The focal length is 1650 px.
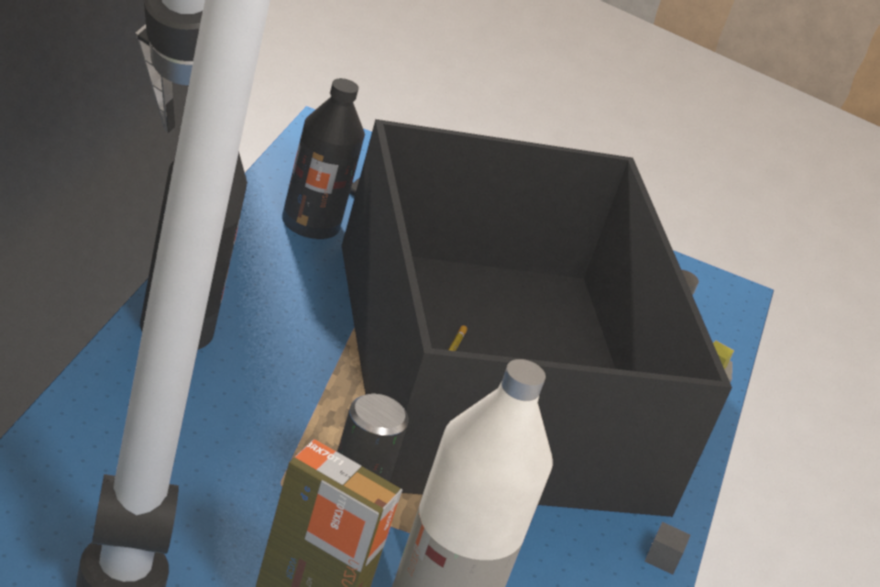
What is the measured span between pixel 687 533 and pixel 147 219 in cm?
84.1

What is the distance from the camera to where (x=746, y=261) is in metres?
3.482

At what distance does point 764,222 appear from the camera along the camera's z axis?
3.639 m

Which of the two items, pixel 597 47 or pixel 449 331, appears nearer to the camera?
pixel 449 331

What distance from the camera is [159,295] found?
3.945 feet

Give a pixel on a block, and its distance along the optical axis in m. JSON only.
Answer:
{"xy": [667, 548], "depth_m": 1.554}

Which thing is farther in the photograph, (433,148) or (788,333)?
(788,333)

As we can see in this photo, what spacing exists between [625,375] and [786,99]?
2.821 m

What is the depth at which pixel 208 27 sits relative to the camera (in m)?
1.097

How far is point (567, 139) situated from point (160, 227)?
87.34 inches

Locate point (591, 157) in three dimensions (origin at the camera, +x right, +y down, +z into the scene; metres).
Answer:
(0.169, -0.152, 1.836)

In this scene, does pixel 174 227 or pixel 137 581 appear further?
pixel 137 581

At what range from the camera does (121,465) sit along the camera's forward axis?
1286mm

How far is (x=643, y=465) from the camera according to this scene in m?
1.585

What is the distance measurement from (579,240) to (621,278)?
100mm

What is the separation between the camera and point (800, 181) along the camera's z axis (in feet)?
12.604

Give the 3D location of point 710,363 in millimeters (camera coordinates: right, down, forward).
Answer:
(259, 67, 1572)

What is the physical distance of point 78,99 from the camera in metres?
1.687
